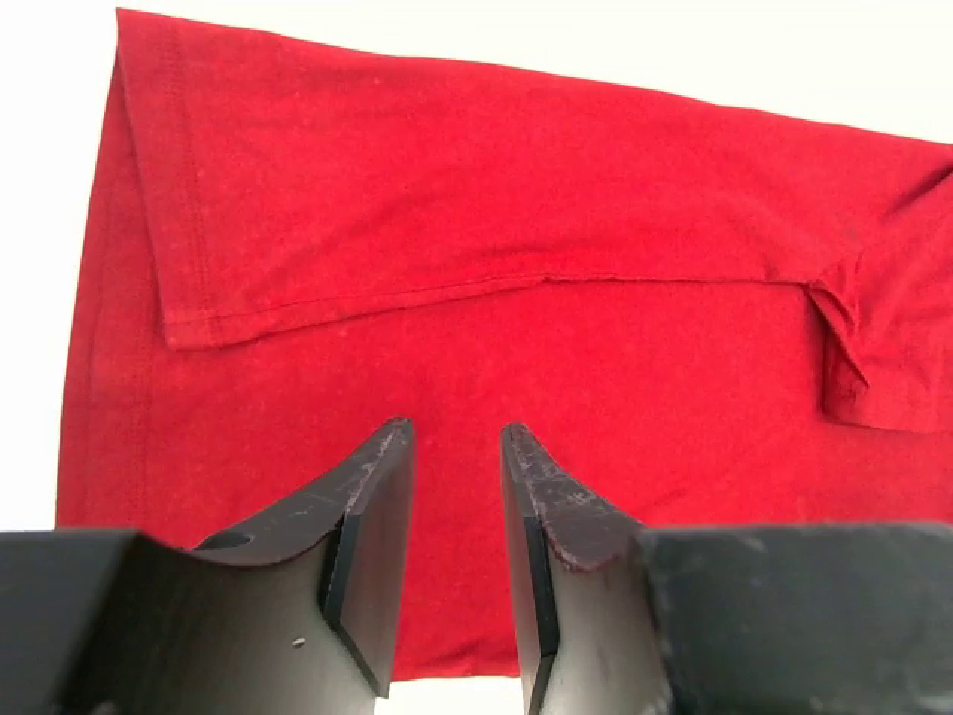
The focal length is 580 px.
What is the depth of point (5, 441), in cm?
26.3
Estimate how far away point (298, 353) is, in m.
0.297
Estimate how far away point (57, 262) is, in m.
0.272
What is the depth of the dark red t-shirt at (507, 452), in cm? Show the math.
True span ≈ 34.1 cm
Endpoints: (475, 673), (563, 77)
Span in pixels = √((563 − 475)² + (673 − 77)²) = 602 px
Depth = focal length × true span ÷ span in pixels = 580 × 34.1 ÷ 602 = 32.9 cm
